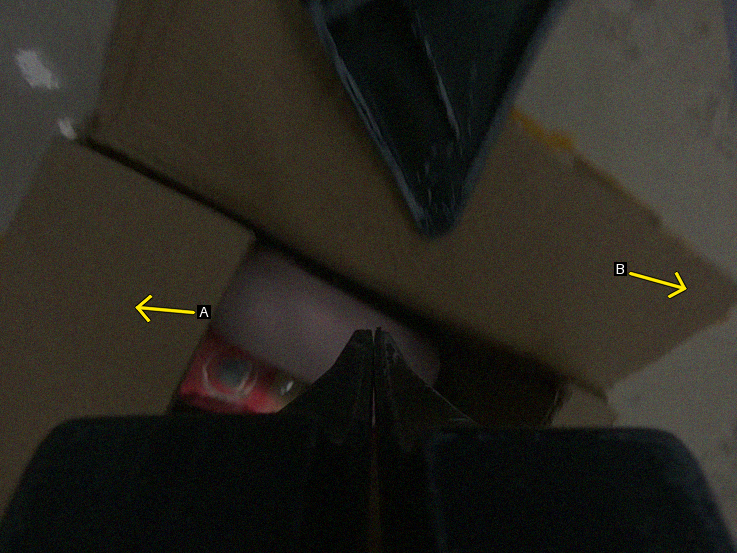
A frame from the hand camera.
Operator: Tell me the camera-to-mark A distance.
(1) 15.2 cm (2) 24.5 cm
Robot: (1) 15.2 cm
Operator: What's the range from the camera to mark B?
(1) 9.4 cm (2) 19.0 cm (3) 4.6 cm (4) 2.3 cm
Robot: (2) 19.0 cm
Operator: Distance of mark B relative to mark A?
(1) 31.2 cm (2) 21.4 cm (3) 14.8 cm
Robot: (2) 21.4 cm
